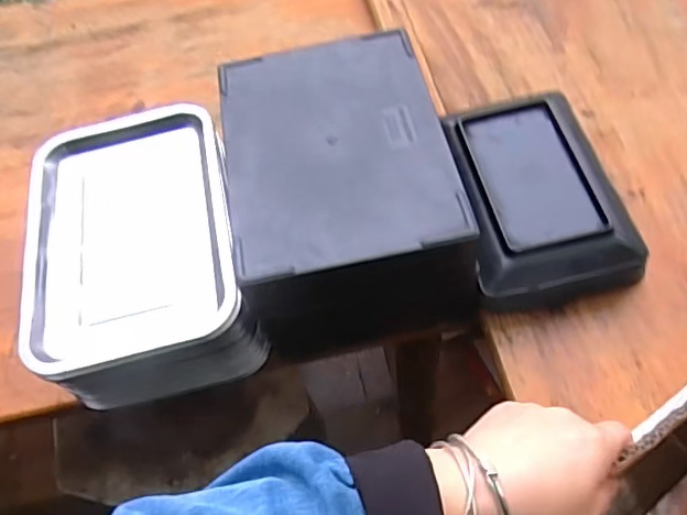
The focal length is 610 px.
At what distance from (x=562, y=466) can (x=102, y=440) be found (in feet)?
3.23

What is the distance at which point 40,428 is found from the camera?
1.18 m

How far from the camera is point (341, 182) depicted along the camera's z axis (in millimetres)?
580

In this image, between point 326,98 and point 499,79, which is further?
point 499,79

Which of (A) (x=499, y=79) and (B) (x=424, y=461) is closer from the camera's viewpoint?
(B) (x=424, y=461)

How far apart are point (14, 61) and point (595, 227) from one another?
901 millimetres

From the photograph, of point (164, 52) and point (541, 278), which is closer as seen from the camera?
point (541, 278)

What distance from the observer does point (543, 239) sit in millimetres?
605

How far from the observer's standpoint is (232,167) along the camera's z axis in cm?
59.6

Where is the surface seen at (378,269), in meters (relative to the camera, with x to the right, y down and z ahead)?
(0.035, 0.012, 0.614)

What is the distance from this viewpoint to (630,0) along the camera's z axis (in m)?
0.88

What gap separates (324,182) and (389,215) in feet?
0.24

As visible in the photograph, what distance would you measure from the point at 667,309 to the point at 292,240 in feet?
1.28

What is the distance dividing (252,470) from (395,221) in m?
0.28

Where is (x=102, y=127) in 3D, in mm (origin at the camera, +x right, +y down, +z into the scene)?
(-279, -151, 707)

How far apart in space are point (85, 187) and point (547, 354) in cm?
53.9

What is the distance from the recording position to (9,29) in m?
1.01

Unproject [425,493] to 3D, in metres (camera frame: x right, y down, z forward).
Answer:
(0.040, 0.114, 0.295)

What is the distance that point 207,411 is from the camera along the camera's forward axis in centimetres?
111.7

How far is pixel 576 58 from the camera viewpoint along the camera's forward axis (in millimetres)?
829

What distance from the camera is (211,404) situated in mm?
1124

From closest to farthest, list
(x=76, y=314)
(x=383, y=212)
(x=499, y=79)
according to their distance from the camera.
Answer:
(x=383, y=212) → (x=76, y=314) → (x=499, y=79)

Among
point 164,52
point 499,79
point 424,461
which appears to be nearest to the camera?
point 424,461
